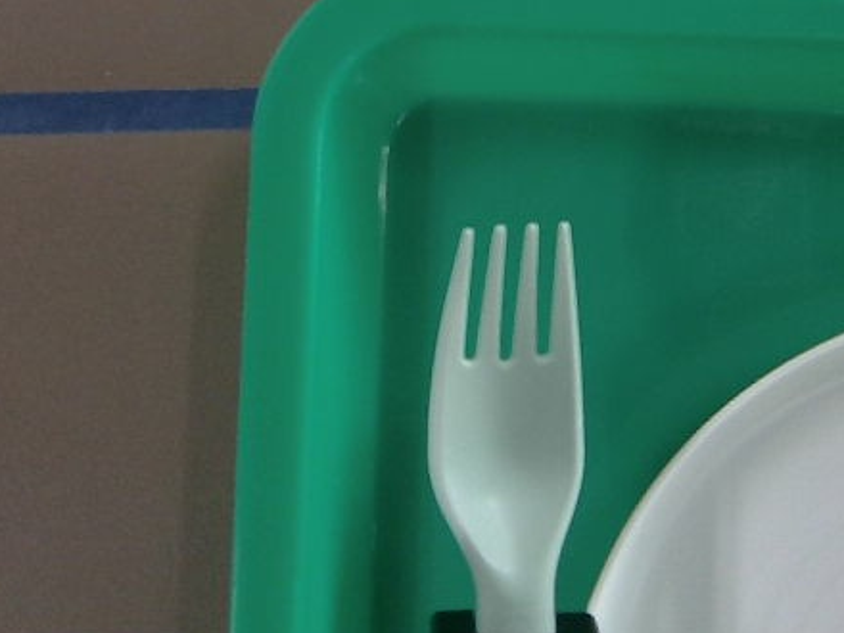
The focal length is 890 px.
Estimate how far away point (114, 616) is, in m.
0.208
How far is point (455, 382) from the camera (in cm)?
17.0
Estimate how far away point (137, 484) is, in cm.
20.9
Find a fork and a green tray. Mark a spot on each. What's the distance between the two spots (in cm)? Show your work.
Fork: pixel (503, 413), depth ≈ 16.5 cm
Green tray: pixel (785, 158), depth ≈ 20.6 cm
Gap across the image ≈ 8.3 cm
Depth gap = 20.6 − 16.5 = 4.1 cm
Distance = √(gap across the image² + depth gap²) = √(8.3² + 4.1²) = 9.3 cm
